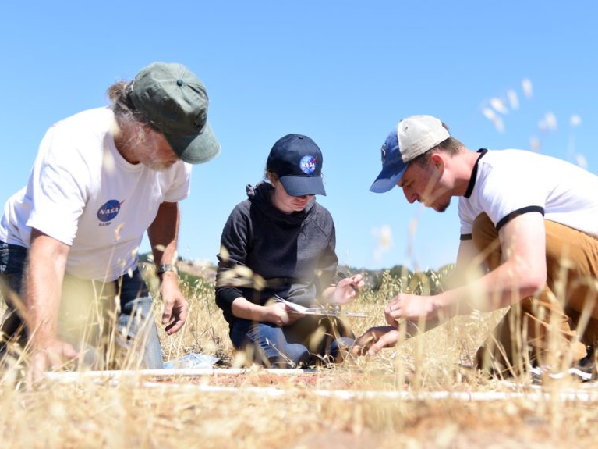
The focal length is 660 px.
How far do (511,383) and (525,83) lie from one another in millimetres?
1205

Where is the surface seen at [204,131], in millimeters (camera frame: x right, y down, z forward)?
(-489, -481, 3417)

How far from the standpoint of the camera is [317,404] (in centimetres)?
222

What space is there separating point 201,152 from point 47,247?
0.89m

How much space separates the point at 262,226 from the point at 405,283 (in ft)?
4.58

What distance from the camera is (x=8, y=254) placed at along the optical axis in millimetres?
3644

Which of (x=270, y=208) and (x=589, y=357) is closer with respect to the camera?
(x=589, y=357)

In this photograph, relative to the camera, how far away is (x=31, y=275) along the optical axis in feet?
9.37

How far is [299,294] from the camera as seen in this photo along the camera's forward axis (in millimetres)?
4534

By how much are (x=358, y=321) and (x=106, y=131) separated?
2603 mm

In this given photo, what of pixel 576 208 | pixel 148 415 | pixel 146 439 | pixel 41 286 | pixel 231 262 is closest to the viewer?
pixel 146 439

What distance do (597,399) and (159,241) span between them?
2.77 m

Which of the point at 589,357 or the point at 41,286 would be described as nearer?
the point at 41,286

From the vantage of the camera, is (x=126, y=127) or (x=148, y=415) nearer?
(x=148, y=415)

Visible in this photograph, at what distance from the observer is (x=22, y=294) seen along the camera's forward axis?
3.24m

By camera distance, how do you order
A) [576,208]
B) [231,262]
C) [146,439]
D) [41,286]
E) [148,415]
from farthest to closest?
[231,262] → [576,208] → [41,286] → [148,415] → [146,439]

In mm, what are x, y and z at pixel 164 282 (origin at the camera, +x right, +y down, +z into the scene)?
(-810, 347, 3950)

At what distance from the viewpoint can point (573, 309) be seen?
355cm

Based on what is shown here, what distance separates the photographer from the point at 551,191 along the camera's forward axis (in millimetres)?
3401

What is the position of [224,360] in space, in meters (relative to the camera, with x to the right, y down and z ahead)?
(-0.53, 0.95, 4.61)

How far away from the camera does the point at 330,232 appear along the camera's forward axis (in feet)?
15.5

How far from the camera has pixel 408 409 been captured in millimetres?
1996

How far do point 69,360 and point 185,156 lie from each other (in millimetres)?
1118
